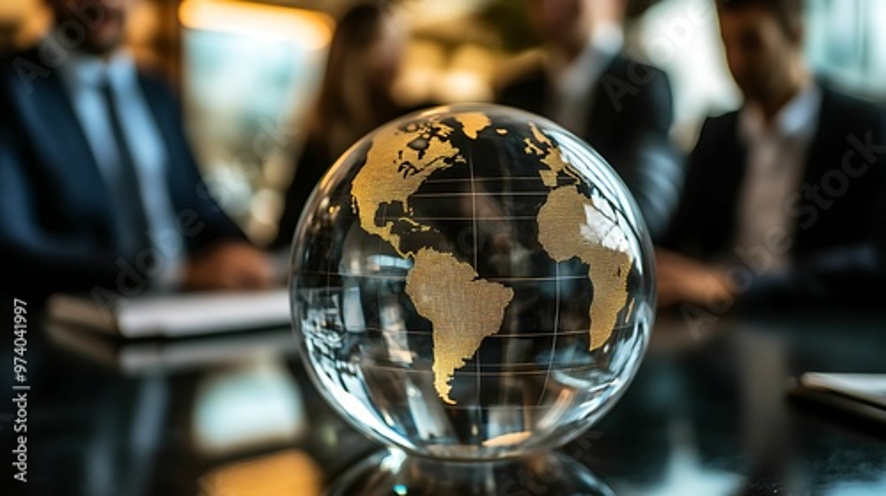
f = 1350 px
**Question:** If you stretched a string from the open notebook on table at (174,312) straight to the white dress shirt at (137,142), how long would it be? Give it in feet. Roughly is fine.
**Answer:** 3

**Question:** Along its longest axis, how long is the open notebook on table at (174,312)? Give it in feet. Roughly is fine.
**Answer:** 1

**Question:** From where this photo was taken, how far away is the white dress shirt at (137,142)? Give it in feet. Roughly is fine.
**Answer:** 8

